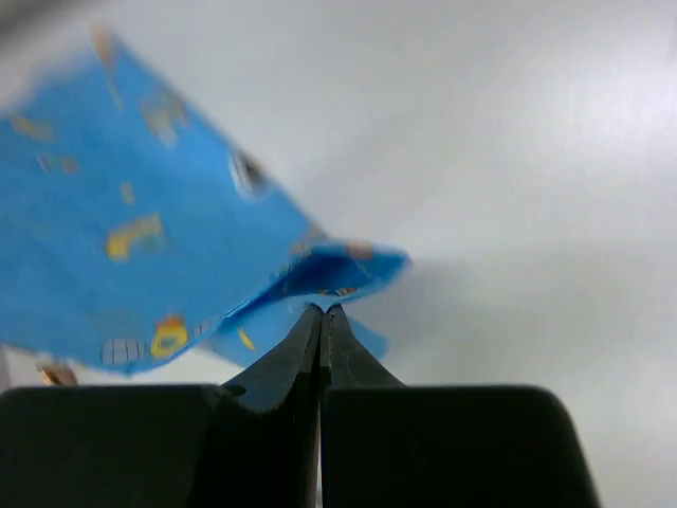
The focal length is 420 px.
> Depth estimate for the surface at <186, 231>, please.
A) 0.214 meters
B) 0.130 meters
C) 0.080 meters
D) 0.350 meters
D
> Depth estimate for the surface at <268, 360>, please.
A) 0.092 meters
B) 0.525 meters
C) 0.165 meters
D) 0.294 meters
A
> Depth estimate for the surface at <204, 257>, please.
A) 0.342 meters
B) 0.479 meters
A
